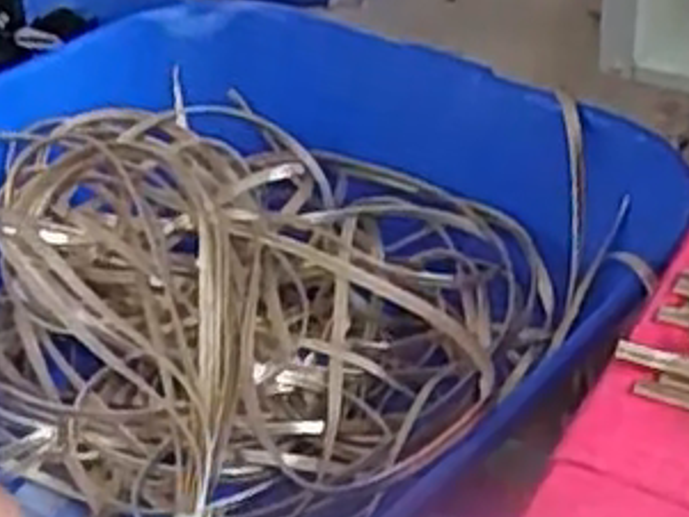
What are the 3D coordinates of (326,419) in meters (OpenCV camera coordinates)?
(-0.012, 0.110, 0.909)

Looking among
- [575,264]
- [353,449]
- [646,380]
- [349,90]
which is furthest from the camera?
[349,90]

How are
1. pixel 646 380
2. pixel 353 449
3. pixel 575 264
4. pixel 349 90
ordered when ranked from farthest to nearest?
1. pixel 349 90
2. pixel 575 264
3. pixel 353 449
4. pixel 646 380

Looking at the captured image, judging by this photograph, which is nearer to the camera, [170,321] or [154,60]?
[170,321]

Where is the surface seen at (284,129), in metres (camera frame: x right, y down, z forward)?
(-0.051, -0.111, 1.146)

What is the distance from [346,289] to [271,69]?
24.9cm

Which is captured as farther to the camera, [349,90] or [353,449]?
[349,90]

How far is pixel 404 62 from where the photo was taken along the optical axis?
1.08 meters

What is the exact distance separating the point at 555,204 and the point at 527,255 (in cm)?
4.3

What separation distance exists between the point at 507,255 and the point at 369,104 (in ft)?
0.62

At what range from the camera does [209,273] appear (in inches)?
37.22

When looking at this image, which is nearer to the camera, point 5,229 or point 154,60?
point 5,229

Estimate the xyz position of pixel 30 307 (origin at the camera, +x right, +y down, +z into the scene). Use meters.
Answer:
(-0.226, 0.036, 0.970)

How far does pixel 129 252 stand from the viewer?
38.96 inches

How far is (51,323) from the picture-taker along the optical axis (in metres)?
0.97

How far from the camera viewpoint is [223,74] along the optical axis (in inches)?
45.32

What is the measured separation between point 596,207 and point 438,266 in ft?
0.42

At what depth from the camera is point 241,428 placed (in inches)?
35.88

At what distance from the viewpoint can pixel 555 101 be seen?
1003 millimetres

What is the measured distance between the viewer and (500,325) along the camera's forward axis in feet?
3.23

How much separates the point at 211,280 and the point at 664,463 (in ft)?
1.71

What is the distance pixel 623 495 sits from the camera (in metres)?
0.46

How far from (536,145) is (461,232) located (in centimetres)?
8.8
